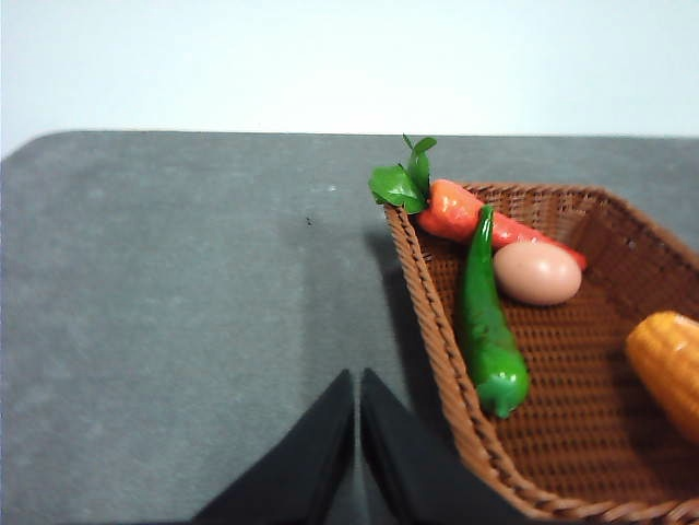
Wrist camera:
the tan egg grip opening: 6 cm
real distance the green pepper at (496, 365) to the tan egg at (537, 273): 11 cm
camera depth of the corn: 25 cm
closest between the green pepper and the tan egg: the green pepper
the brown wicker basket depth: 25 cm
